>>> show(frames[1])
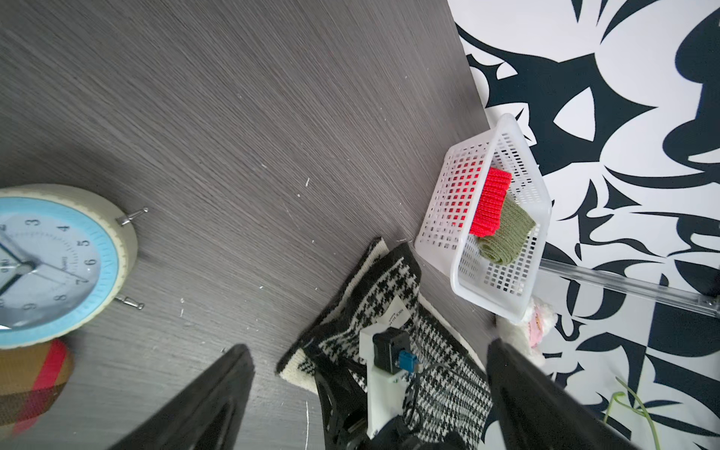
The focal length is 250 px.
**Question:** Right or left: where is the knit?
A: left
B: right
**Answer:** B

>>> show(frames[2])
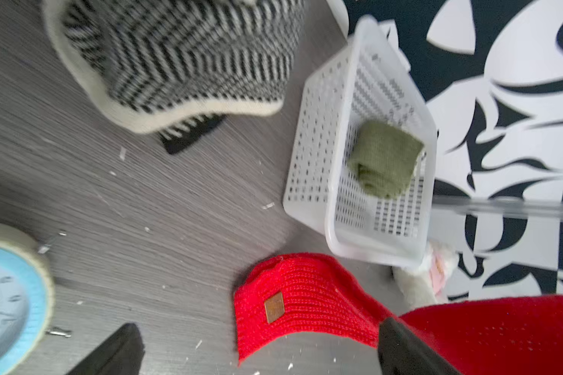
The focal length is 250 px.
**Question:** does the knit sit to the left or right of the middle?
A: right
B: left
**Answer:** A

